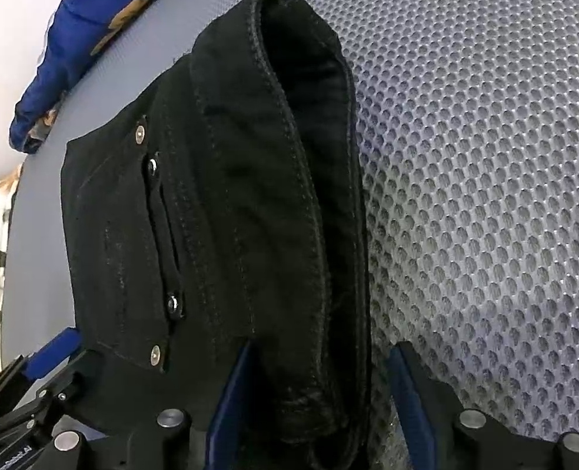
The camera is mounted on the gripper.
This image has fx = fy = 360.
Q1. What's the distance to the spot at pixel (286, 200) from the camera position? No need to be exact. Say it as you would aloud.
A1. One hundred four millimetres

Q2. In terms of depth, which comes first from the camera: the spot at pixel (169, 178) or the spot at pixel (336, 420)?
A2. The spot at pixel (336, 420)

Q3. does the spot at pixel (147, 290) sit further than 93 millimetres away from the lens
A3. Yes

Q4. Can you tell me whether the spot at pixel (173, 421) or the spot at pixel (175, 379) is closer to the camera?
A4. The spot at pixel (173, 421)

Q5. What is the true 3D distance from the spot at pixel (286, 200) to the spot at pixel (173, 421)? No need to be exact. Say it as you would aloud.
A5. Sixty-six millimetres

